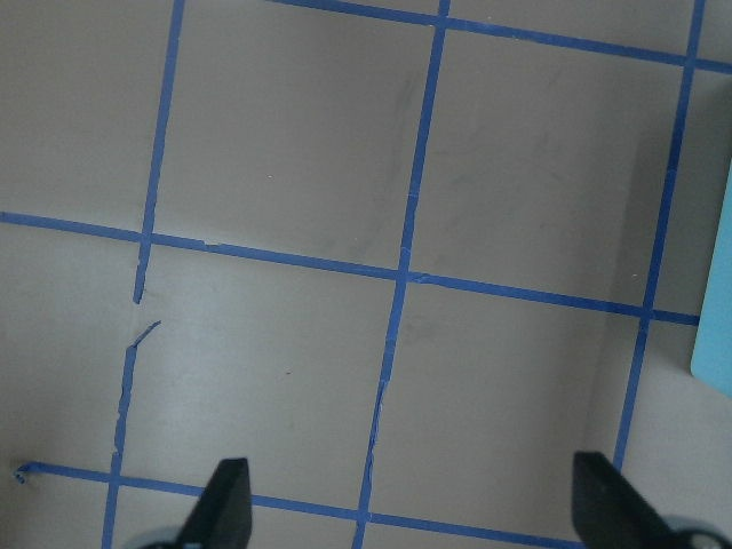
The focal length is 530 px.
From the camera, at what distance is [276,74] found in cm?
49.7

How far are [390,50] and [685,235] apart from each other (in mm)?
330

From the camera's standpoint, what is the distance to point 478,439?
519mm

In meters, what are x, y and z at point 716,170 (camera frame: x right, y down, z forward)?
(0.331, -0.099, 0.503)

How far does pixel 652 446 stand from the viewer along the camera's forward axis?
20.49 inches

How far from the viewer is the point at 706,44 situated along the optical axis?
49.6 centimetres

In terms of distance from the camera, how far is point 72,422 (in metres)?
0.52

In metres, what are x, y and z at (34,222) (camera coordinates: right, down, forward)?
(-0.318, -0.050, 0.506)

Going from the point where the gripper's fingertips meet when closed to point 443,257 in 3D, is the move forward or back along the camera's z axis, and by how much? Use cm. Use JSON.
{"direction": "forward", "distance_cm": 34.8}

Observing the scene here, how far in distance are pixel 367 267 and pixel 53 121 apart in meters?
0.33

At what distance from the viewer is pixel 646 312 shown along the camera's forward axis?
0.51m

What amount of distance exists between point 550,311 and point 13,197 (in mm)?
525

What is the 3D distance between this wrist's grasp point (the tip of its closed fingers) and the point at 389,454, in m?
0.38

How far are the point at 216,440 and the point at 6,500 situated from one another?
220 millimetres

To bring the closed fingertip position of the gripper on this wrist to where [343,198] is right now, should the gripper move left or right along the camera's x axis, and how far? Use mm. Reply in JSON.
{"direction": "left", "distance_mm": 35}

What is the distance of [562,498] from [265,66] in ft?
1.66

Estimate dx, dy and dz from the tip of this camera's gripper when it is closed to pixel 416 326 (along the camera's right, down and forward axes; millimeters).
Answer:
(35, -8, 352)

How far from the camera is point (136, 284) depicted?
510mm

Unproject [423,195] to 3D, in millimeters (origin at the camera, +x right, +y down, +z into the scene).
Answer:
(52, -75, 504)

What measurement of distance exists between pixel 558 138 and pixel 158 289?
40.6cm

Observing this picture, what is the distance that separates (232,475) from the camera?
0.13m

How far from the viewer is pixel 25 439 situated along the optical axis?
51.9 centimetres
